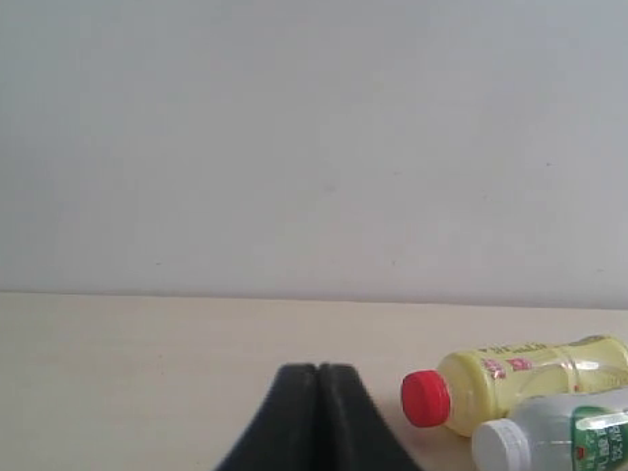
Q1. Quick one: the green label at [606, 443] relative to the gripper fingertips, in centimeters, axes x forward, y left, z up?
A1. 32.6, -19.1, -10.5

